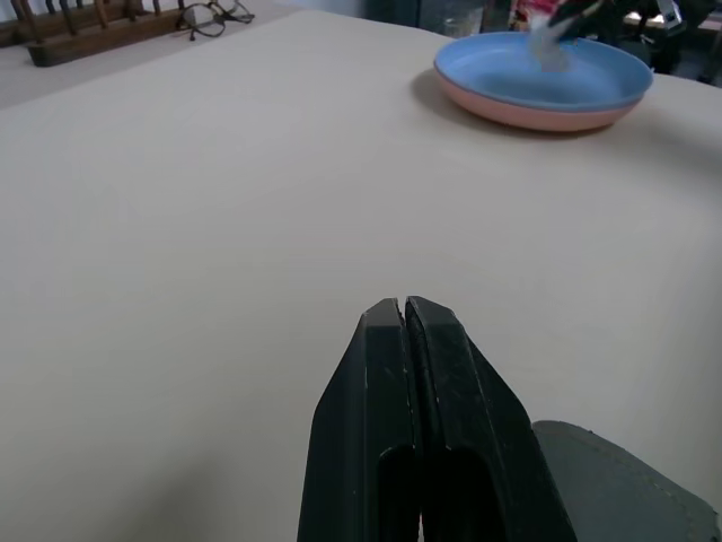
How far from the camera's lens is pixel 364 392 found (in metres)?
0.064

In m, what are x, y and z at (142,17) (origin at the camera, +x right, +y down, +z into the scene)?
(-0.262, -0.304, 0.529)

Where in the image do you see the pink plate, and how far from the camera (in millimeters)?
(529,116), 344 millimeters

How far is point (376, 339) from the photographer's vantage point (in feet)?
0.245

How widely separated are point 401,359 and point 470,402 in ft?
0.041

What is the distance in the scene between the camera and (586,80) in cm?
41.5

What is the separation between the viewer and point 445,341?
75 mm

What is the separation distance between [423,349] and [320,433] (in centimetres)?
2.1

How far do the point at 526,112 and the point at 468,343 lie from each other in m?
0.316

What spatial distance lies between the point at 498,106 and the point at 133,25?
16.93 inches

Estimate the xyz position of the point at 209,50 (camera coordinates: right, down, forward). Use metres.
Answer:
(-0.171, -0.248, 0.495)

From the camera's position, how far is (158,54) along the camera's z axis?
1.577ft

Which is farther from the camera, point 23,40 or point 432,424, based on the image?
point 23,40

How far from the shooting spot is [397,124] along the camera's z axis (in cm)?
36.6

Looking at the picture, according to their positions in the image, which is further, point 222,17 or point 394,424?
point 222,17

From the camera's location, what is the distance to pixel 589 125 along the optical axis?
346mm

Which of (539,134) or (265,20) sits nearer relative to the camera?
(539,134)

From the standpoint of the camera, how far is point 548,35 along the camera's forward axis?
0.366 m
